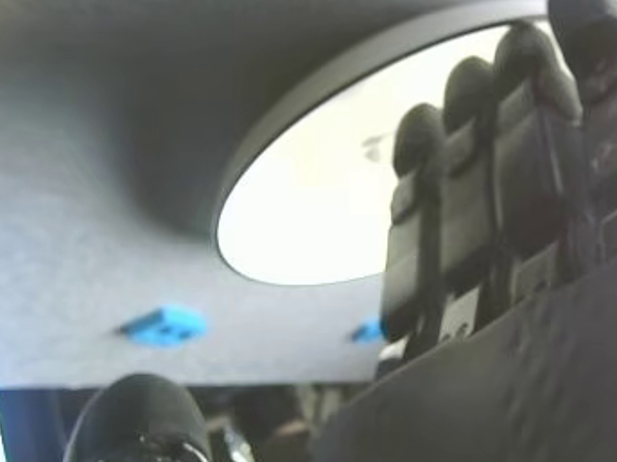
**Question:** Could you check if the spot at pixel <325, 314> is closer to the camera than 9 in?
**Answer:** Nope

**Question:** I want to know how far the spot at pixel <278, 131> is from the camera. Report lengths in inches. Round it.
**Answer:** About 7 in from the camera.

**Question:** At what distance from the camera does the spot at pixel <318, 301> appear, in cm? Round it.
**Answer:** I'd estimate 44 cm.

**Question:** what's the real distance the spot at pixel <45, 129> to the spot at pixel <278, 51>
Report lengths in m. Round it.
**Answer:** roughly 0.07 m

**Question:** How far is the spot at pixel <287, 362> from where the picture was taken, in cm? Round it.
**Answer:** 57 cm or so.

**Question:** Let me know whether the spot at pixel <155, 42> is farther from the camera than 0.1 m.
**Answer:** Yep

